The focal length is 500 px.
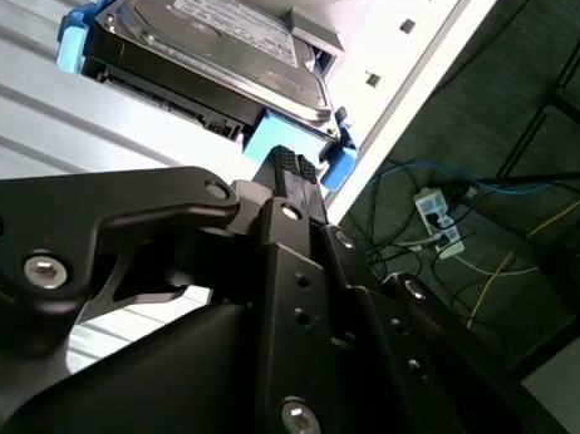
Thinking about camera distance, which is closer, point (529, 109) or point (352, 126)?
point (352, 126)

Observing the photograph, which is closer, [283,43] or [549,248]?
[283,43]

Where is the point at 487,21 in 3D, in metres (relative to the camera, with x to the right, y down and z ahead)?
(0.444, -0.441, 1.142)

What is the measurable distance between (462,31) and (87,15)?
24.7cm

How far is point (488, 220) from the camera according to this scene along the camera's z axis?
1.426 m

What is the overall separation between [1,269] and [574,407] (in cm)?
191.9

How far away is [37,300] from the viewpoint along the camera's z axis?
0.212ft

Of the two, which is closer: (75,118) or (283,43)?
(283,43)

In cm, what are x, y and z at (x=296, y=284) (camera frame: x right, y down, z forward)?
(0.1, 1.3, 9.4)

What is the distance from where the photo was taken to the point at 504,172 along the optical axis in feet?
4.368

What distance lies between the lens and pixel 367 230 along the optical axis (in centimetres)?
145.2

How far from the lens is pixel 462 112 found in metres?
1.261

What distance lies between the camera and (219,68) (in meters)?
0.182

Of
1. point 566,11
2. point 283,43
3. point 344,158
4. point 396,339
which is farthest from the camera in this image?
point 566,11

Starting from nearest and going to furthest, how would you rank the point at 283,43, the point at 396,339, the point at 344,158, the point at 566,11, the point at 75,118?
1. the point at 396,339
2. the point at 344,158
3. the point at 283,43
4. the point at 75,118
5. the point at 566,11

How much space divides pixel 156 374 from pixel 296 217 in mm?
64

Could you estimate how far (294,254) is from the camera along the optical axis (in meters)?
0.103

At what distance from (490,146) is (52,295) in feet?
4.520

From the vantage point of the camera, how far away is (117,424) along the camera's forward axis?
60mm

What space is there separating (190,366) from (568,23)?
52.51 inches

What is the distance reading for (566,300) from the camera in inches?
54.72

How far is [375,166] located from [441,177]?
3.428ft

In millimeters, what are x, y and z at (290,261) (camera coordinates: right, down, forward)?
(0, 9, 99)
